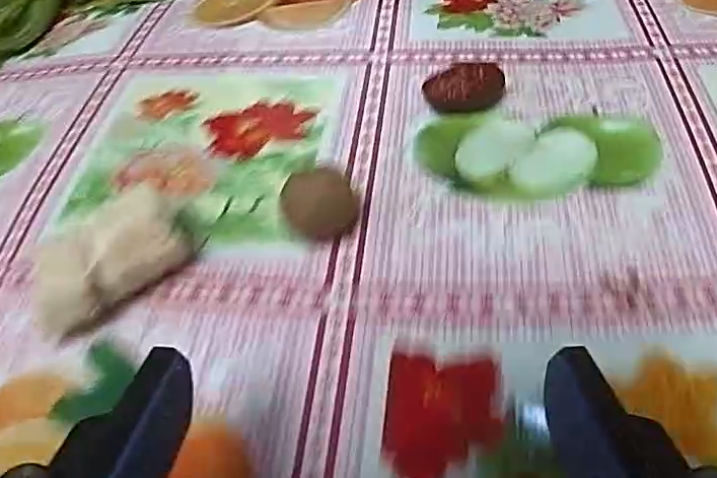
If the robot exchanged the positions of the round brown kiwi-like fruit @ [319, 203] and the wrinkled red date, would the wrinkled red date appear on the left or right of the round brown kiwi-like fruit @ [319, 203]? Left.
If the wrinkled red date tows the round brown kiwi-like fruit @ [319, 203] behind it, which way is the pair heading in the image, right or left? Right.
